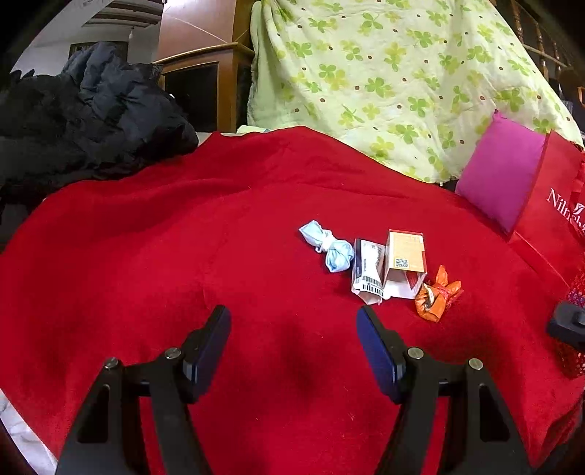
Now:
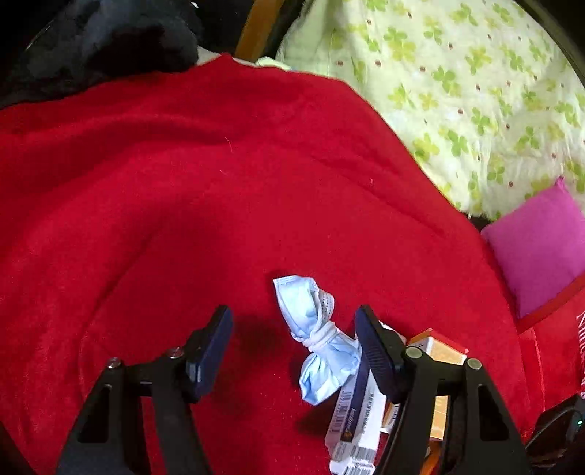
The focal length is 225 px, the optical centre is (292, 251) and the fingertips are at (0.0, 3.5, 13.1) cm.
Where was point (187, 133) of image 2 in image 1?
[217, 187]
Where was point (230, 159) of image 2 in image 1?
[248, 197]
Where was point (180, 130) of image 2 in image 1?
[212, 186]
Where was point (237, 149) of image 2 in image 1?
[251, 191]
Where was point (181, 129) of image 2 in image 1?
[212, 185]
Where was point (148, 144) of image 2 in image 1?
[196, 199]
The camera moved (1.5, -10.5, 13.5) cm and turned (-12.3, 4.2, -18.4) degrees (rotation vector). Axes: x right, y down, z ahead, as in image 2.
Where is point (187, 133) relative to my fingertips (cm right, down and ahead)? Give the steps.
Same point in image 1: (217, 187)
Lens distortion: too large to triangulate
Depth by eye ≈ 22.5 cm
Right of the camera ≈ -12.7 cm
Down from the camera ≈ -14.4 cm
From the fingertips = (right, down, depth) - fingertips = (-12.7, -14.4, 22.5) - (0.0, 3.5, 13.1) = (-12.7, -17.9, 9.4) cm
Would the fingertips close on that exact spot? no
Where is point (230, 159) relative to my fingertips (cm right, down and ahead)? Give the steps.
Same point in image 1: (248, 197)
Lens distortion: too large to triangulate
Depth by eye ≈ 23.4 cm
Right of the camera ≈ -7.0 cm
Down from the camera ≈ -10.5 cm
From the fingertips = (right, down, depth) - fingertips = (-7.0, -10.5, 23.4) - (0.0, 3.5, 13.1) = (-7.0, -14.0, 10.3) cm
Would the fingertips close on that exact spot? no
